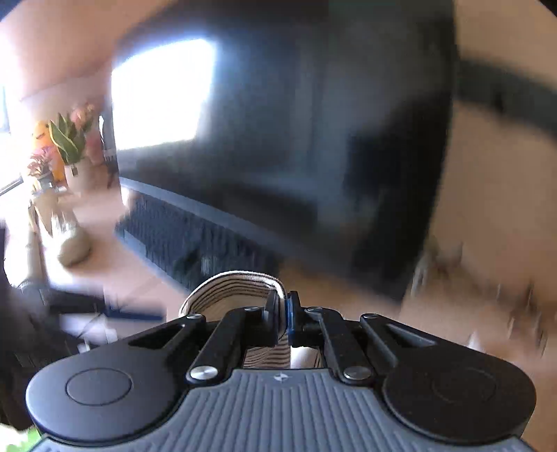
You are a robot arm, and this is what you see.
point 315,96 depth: 0.226 metres
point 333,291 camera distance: 0.393 metres
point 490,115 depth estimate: 0.260 metres
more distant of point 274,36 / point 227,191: point 227,191
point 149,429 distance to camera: 0.035 metres
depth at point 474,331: 0.299 metres
